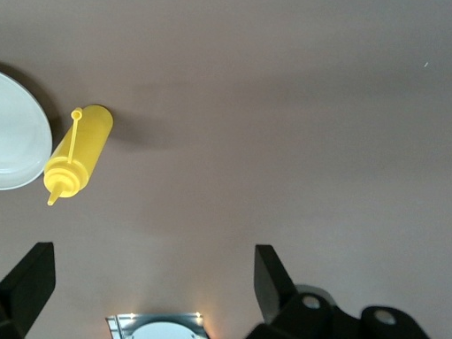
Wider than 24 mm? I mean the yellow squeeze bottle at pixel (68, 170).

yes

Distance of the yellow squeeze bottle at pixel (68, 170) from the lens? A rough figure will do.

Roughly 34 cm.

